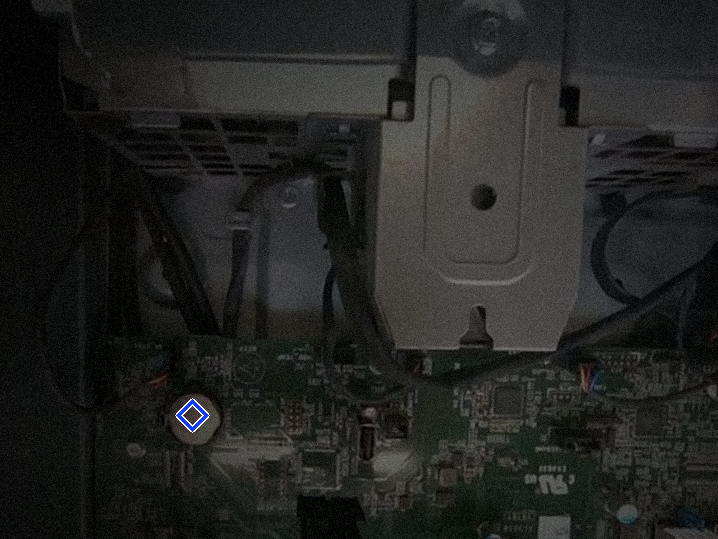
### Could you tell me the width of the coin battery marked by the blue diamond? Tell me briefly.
About 2.0 cm, judging by the image.

